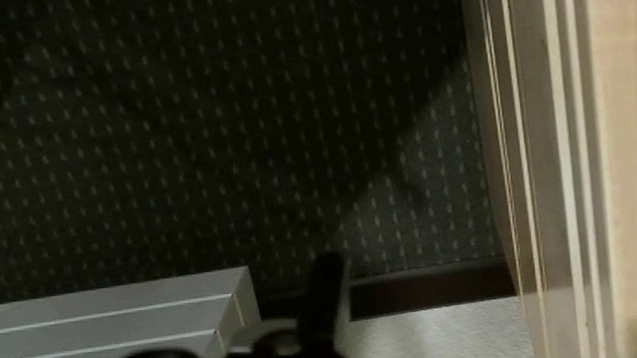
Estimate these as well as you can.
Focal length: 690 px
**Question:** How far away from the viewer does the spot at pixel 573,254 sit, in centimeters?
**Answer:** about 27.8 cm

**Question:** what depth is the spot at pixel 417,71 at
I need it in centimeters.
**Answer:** about 90.0 cm

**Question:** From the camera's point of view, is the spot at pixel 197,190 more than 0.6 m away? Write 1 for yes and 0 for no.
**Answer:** 1

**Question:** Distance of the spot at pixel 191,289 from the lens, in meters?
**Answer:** about 0.816 m

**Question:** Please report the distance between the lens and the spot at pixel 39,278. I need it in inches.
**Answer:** about 42.1 in

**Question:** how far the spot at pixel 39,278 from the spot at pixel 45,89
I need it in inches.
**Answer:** about 11.2 in

